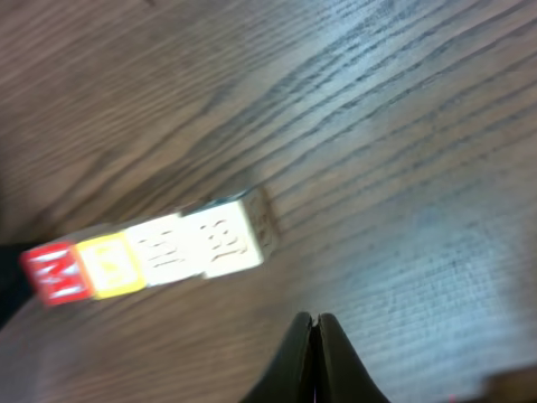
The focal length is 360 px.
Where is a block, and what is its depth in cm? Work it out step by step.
Pixel: (52, 263)
Opposite edges: (45, 245), (66, 301)
Size in the image = sqrt((66 - 45)^2 + (301 - 245)^2) = 60 px
True size ≈ 3.1 cm
Distance = focal length * true size / size in the image = 360 * 3.1 / 60 = 18.6 cm
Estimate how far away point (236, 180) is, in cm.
18.3
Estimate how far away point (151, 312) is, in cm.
21.4
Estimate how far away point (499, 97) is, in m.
0.15
